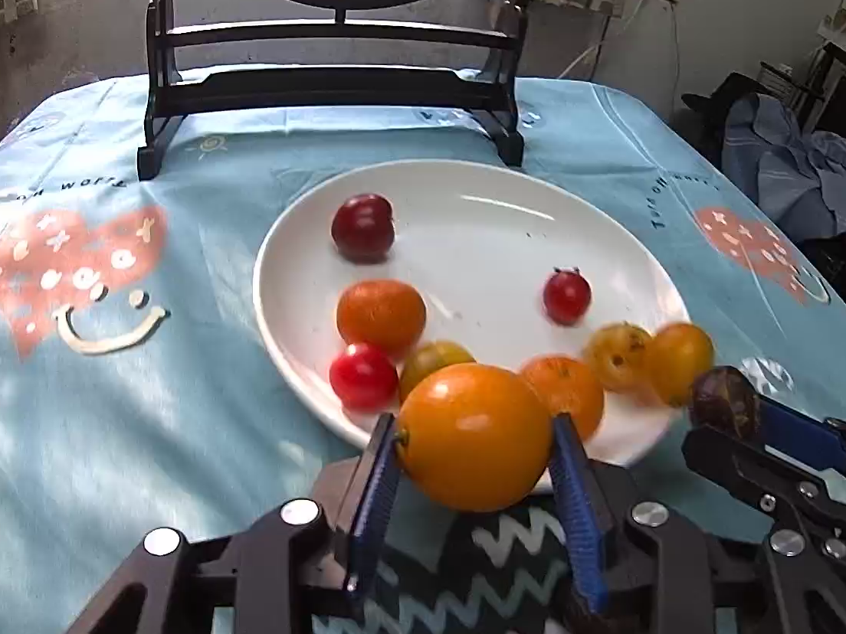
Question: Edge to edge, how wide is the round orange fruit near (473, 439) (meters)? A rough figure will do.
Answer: About 0.04 m.

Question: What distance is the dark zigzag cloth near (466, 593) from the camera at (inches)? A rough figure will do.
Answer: About 7 in.

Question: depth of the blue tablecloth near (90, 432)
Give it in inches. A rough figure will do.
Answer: About 7 in.

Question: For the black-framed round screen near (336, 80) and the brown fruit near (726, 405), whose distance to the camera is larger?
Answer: The black-framed round screen.

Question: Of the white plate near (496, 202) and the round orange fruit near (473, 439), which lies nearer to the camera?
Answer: The round orange fruit.

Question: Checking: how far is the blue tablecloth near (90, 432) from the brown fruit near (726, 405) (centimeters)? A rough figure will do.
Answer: About 28 cm.

